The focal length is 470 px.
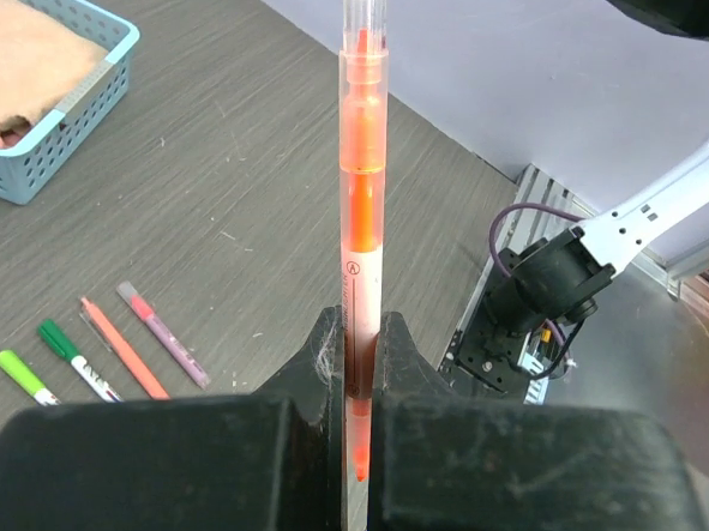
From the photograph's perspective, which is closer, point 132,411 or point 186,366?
point 132,411

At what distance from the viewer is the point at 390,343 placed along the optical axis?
112 mm

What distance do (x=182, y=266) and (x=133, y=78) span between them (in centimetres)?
25.9

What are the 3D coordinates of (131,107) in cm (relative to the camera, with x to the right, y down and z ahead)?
(-25.2, -17.9, 53.2)

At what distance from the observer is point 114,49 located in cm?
45.7

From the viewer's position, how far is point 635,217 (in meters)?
0.43

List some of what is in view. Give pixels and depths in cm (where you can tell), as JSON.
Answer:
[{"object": "slim orange marker pen", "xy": [362, 201], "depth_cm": 10.0}, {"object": "clear plastic cap", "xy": [365, 16]}]

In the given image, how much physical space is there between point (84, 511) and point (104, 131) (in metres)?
0.56

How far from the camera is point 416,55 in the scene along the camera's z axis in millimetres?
725

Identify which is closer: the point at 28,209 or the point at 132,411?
the point at 132,411

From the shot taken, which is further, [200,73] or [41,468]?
[200,73]

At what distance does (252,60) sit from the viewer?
64.6cm

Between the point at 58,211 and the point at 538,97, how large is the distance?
0.63 meters

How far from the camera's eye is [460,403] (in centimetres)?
3.6

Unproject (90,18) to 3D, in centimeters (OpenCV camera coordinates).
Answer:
(-27.0, -25.3, 48.0)

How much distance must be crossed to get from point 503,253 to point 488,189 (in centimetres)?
12.1

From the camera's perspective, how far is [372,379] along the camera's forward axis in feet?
0.30

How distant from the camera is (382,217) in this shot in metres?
0.10
